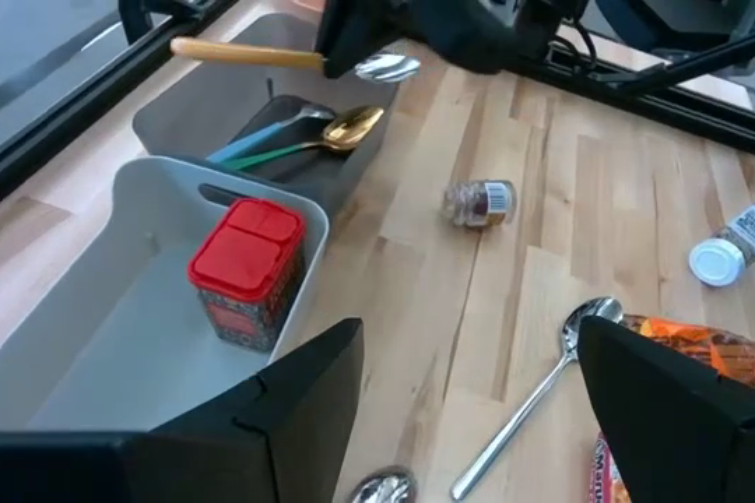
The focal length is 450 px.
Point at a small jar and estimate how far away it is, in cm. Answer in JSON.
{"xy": [724, 253], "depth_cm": 41.9}
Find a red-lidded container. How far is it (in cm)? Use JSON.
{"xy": [246, 266], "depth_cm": 25.3}
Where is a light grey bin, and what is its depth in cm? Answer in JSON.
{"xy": [115, 358], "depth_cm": 28.8}
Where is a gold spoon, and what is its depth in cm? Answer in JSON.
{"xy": [346, 132], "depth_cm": 43.0}
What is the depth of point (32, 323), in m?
0.245
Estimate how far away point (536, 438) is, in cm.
31.9
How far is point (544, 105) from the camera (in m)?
0.562
